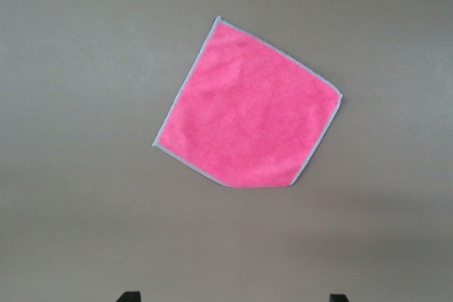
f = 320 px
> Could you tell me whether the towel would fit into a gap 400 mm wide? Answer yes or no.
Yes
